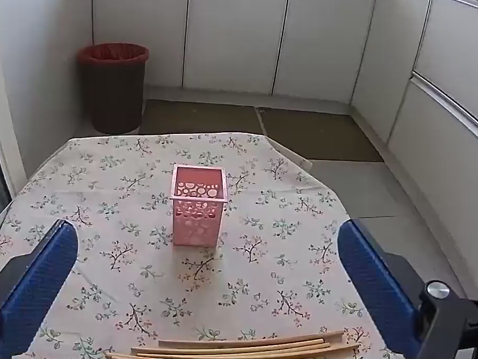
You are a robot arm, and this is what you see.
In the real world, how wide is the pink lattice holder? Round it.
~7 centimeters.
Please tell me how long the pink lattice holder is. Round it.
~12 centimeters.
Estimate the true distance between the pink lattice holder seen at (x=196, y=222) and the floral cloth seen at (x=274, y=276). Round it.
~14 centimeters.
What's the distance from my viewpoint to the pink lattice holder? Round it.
~44 centimeters.
